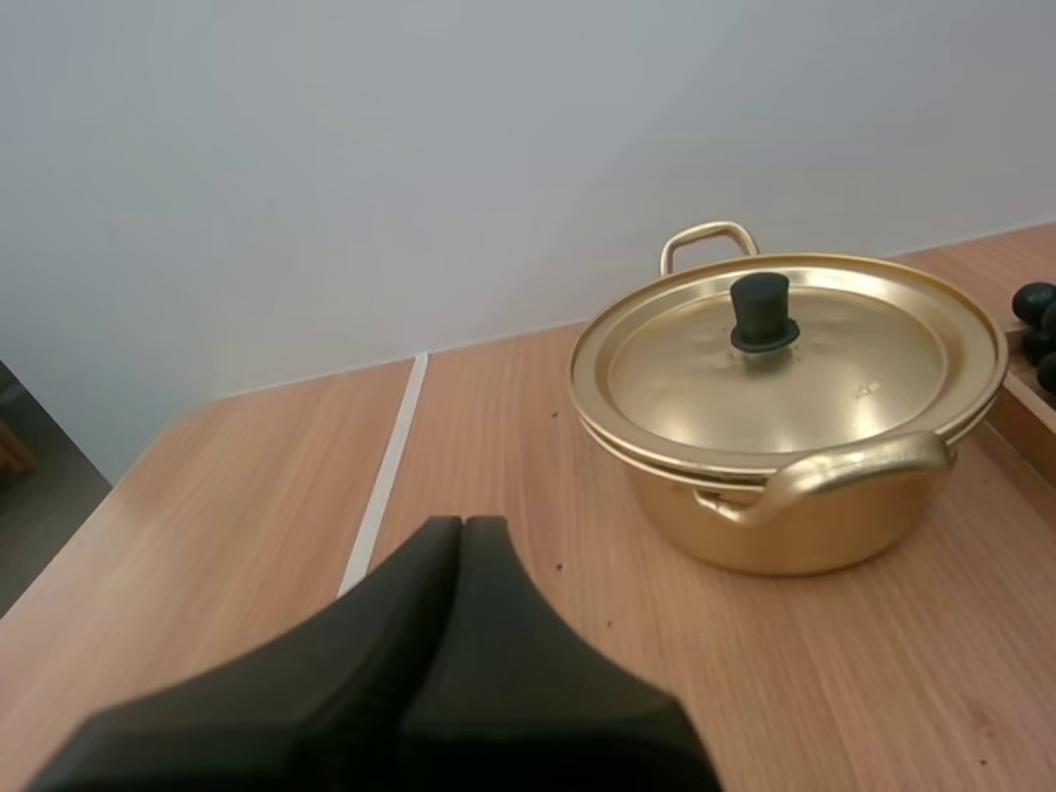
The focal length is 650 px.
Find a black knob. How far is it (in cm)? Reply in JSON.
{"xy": [759, 312], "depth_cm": 25.3}
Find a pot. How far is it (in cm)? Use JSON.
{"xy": [776, 497], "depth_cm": 19.6}
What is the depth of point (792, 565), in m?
0.248
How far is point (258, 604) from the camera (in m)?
0.319
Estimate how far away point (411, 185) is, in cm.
43.7
